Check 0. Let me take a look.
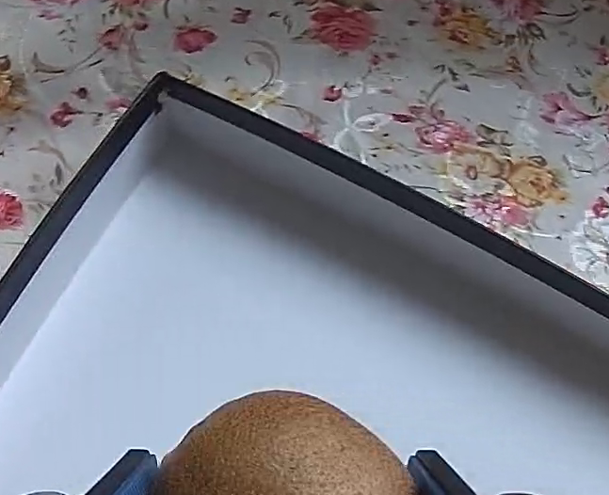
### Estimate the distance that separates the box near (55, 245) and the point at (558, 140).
About 22.8 cm, straight-line.

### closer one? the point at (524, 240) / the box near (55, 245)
The box near (55, 245), by the look of it.

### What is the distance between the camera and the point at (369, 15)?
The point at (369, 15) sits about 31.0 cm away.

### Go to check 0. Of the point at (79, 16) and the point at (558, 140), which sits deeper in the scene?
The point at (558, 140) lies farther out.

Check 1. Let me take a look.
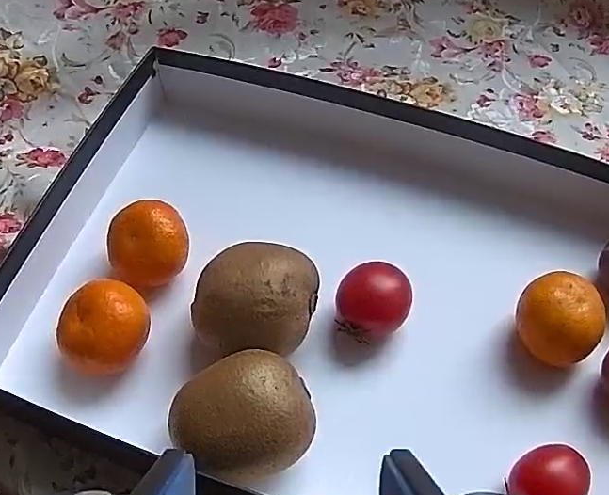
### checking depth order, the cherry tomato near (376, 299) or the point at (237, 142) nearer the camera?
It looks like the cherry tomato near (376, 299) is nearer.

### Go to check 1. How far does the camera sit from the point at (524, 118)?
About 40.7 cm from the camera.

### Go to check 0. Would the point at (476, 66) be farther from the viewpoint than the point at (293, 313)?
Yep.

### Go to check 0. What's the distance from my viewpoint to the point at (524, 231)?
29.0 cm from the camera.

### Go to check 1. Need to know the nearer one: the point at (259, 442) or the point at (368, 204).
That would be the point at (259, 442).

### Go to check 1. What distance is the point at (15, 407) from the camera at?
About 27.7 cm from the camera.

